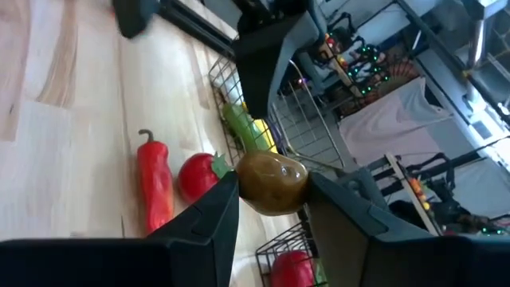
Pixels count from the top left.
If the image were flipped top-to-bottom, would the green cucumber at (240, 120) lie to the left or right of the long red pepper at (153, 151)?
Right.
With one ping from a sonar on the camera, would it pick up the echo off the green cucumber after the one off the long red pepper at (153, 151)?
Yes.
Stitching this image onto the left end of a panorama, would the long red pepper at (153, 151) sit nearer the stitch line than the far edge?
No.
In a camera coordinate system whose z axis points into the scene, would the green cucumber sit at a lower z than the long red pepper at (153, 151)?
No.
